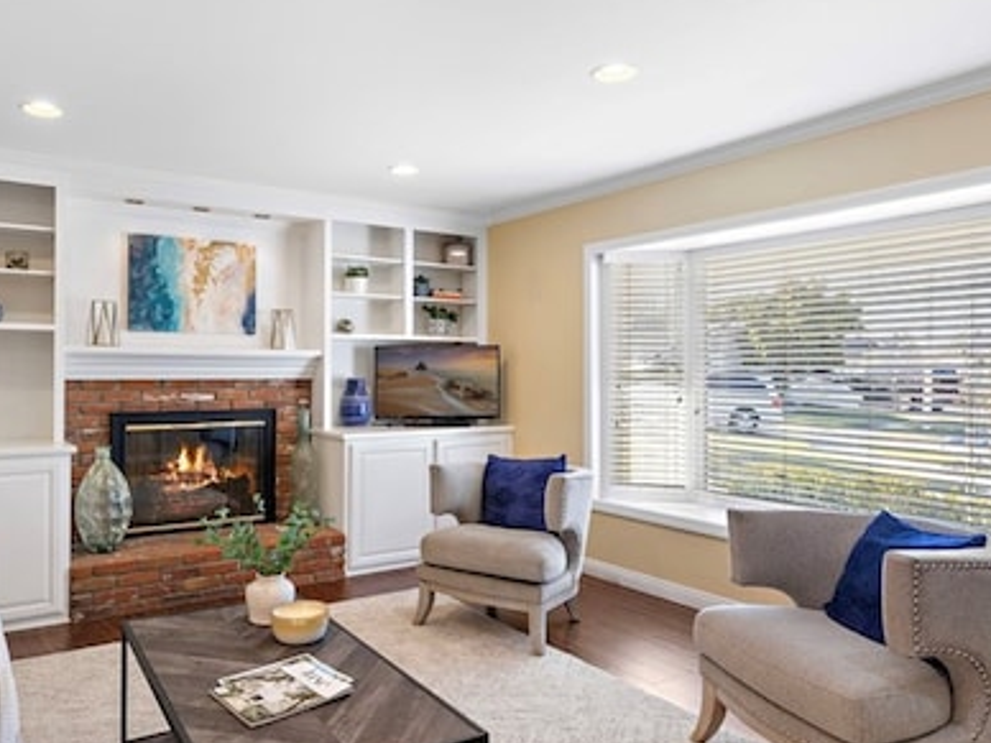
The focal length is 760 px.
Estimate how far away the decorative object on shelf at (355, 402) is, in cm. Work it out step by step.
Edge pixels: (355, 376), (355, 427)
True size ≈ 34.2 cm
Size in pixels = 427 - 376 = 51 px
Distance = focal length * true size / size in pixels = 760 * 34.2 / 51 = 509.6 cm
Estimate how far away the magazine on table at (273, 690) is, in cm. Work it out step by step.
Edge pixels: (222, 707), (341, 671)
True size ≈ 31.4 cm
Size in pixels = sqrt((341 - 222)^2 + (707 - 671)^2) = 124 px
Distance = focal length * true size / size in pixels = 760 * 31.4 / 124 = 192.5 cm
